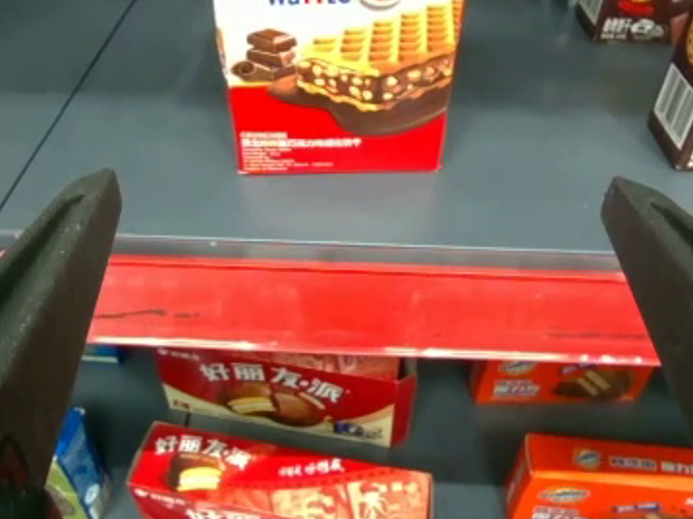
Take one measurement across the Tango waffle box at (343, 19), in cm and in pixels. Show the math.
True span: about 9.4 cm
Opposite edges: (217, 19), (460, 19)
Span in the image = 460 - 217 = 243 px
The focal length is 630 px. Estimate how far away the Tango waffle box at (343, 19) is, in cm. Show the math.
Depth = focal length * true span / span in the image = 630 * 9.4 / 243 = 24.4 cm
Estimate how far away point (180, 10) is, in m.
0.424
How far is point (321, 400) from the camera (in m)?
0.568
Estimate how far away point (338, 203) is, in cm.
27.0
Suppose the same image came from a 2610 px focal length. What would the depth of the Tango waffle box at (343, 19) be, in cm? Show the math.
Depth = focal length * true span / span in the image = 2610 * 9.4 / 243 = 101.0 cm
